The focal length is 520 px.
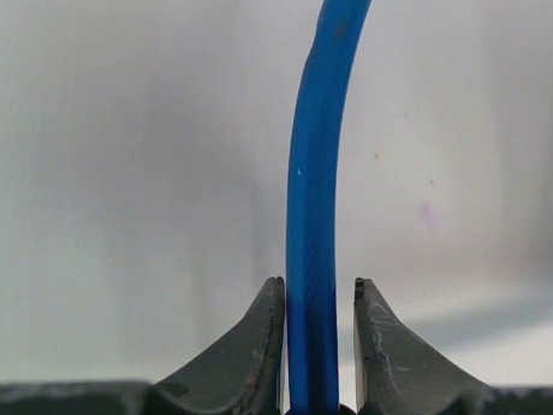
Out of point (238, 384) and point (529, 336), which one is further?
point (529, 336)

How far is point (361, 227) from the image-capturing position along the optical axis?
185 mm

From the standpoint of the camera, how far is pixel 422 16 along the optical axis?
192mm

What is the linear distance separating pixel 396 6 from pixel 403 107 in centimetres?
3.7

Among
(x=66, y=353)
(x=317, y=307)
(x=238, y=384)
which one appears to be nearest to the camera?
(x=238, y=384)

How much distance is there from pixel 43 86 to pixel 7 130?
18 mm

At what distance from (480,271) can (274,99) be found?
0.330ft

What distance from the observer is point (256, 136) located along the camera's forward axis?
181 millimetres

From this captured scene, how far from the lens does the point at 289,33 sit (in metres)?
0.18

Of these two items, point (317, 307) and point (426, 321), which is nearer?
point (317, 307)

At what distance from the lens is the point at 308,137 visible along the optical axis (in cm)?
12.7

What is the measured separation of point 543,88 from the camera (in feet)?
0.65

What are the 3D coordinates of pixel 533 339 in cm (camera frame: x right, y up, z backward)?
(10.2, -5.2, -19.3)

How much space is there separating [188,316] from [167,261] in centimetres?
2.0

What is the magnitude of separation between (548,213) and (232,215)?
12.5 centimetres

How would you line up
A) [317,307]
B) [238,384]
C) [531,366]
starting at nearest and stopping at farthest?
[238,384], [317,307], [531,366]

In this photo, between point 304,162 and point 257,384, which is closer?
point 257,384

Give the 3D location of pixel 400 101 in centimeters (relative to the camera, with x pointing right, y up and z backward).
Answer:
(4.6, 3.9, -18.9)

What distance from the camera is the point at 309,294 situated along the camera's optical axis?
0.401 ft

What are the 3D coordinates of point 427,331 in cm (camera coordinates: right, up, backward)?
(5.7, -4.6, -18.7)

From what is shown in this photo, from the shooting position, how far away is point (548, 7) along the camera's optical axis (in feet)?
0.66

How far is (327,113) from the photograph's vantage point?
12.8 centimetres

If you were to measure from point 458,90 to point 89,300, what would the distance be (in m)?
0.15
